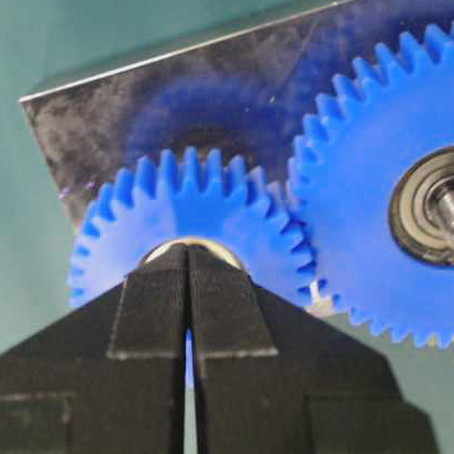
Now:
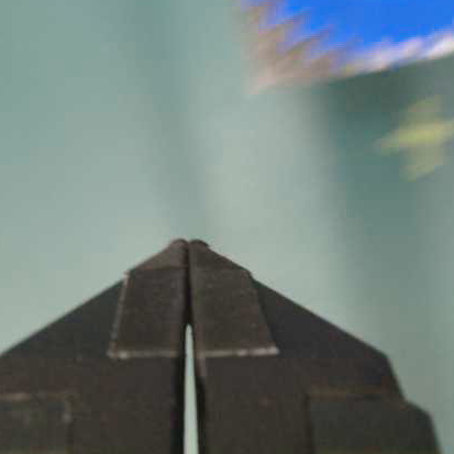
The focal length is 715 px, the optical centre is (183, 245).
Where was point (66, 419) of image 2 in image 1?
on the gripper
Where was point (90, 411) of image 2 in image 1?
on the gripper
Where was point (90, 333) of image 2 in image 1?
on the gripper
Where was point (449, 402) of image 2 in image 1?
out of view
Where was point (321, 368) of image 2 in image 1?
on the gripper
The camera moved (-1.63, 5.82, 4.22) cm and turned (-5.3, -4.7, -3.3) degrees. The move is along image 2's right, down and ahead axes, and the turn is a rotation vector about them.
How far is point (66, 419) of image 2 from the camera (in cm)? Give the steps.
In image 1: it moves with the camera, so can't triangulate
Estimated depth ≈ 7.9 cm
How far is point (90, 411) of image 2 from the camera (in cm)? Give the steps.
In image 1: it moves with the camera, so can't triangulate
Estimated depth ≈ 8.1 cm
